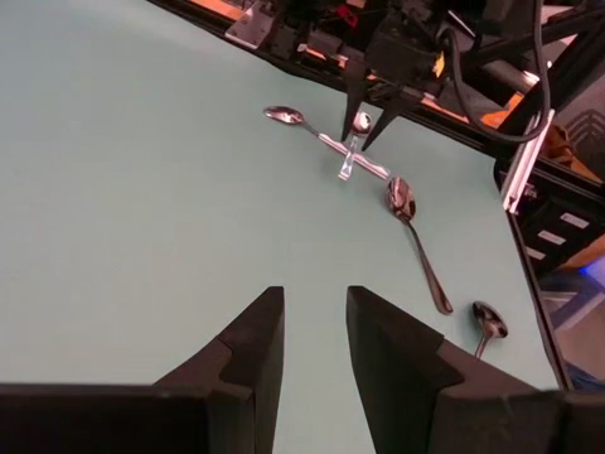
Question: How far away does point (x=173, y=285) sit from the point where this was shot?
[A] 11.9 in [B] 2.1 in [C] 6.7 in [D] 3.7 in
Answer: [A] 11.9 in

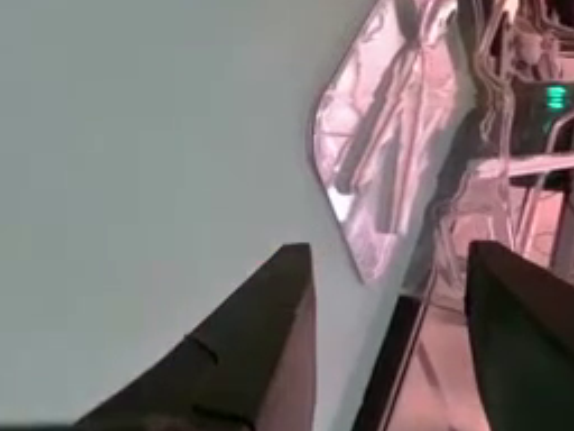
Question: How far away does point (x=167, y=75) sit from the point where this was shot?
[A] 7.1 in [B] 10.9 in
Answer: [B] 10.9 in

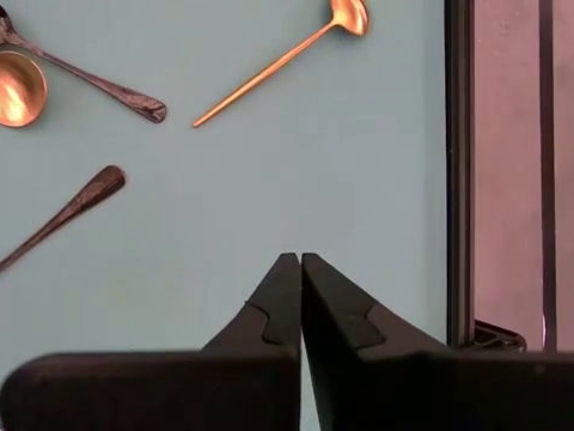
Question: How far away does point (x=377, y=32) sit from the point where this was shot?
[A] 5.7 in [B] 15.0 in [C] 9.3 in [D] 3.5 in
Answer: [B] 15.0 in

